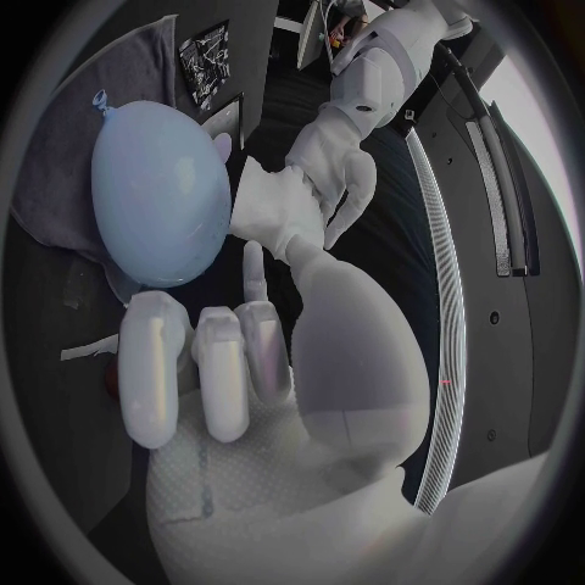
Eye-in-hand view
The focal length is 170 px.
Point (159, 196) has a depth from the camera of 10.6 cm.
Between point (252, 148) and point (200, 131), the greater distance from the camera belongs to point (252, 148).
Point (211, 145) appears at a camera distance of 14.0 cm.
